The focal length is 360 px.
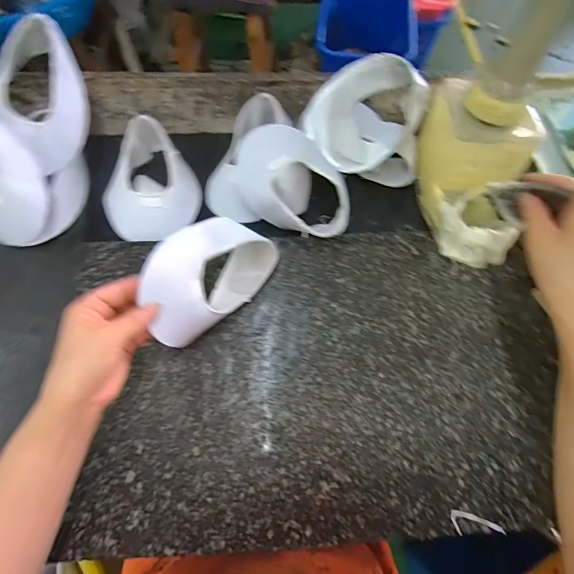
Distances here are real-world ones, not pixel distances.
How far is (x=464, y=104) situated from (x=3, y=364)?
24.27 inches

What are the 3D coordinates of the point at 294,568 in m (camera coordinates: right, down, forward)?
(0.008, 0.298, 0.379)

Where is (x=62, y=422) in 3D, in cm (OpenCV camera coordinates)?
(-18.2, 11.0, 29.0)

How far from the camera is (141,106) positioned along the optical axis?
50.2 centimetres

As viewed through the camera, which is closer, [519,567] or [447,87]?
[447,87]

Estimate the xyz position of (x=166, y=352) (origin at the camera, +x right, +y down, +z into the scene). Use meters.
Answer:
(-0.140, 0.076, 0.419)

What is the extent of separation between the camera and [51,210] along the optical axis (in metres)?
0.452

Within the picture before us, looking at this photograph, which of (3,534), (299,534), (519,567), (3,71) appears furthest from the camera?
(519,567)

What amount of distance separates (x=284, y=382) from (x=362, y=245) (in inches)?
8.08

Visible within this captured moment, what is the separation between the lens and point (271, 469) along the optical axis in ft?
1.235

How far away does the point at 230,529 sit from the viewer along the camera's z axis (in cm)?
35.5

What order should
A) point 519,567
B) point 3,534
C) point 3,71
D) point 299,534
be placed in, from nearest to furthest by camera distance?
point 3,534 → point 299,534 → point 3,71 → point 519,567

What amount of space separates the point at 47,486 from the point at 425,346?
395 mm

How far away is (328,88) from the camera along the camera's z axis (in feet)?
1.566

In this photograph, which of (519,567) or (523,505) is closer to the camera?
(523,505)

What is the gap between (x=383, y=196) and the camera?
0.518 m

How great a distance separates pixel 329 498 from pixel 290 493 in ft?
0.134

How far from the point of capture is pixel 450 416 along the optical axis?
0.400m

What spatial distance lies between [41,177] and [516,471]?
634 millimetres

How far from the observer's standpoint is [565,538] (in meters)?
0.295

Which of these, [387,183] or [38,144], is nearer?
[38,144]

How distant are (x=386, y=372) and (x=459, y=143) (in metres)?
0.287

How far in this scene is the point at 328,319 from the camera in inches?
17.28
